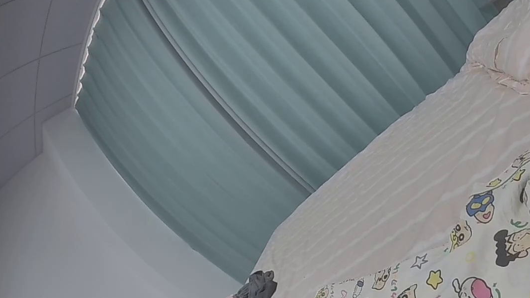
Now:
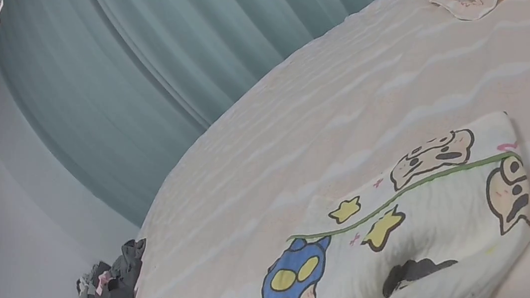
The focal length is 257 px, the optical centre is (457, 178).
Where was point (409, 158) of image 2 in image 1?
[518, 159]
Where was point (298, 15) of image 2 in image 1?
[379, 92]
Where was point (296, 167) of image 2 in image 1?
[447, 182]
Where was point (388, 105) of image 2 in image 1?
[497, 144]
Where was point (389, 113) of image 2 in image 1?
[499, 147]
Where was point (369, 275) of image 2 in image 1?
[516, 189]
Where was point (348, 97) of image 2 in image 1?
[467, 146]
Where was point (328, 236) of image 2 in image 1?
[491, 189]
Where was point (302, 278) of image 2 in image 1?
[484, 202]
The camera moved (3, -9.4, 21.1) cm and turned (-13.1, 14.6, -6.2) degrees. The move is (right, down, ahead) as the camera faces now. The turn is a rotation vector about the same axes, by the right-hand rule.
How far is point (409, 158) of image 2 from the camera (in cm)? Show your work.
Same point in image 1: (518, 159)
Lens distortion: small
Corrected for the turn = (518, 159) rotated by (13.1, -14.6, 6.2) degrees = (457, 102)
Shift in y = 102 - 158 = -56 px
Pixels from centre = 102 - 178 = -76 px
Depth = (focal length × move down - pixels from centre × move ahead) / shift = (257 × (-9.4) - (-76) × 21.1) / (-56) = (-2415.8 - (-1603.6)) / (-56) = -812.2 / (-56) = 14.5 cm
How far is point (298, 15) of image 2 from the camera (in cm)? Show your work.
Same point in image 1: (379, 92)
Lens distortion: too large to triangulate
Depth ≈ 93.8 cm
